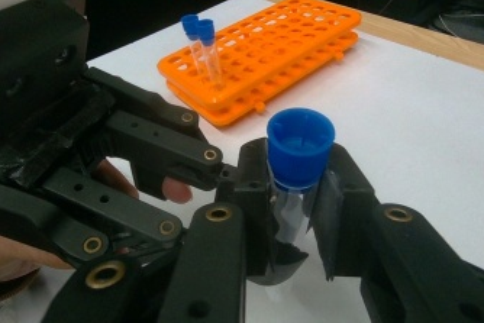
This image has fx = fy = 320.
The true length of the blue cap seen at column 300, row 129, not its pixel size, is two centimetres.
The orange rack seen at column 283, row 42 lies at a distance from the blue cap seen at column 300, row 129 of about thirty-one centimetres.
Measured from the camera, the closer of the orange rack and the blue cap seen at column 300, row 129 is the blue cap.
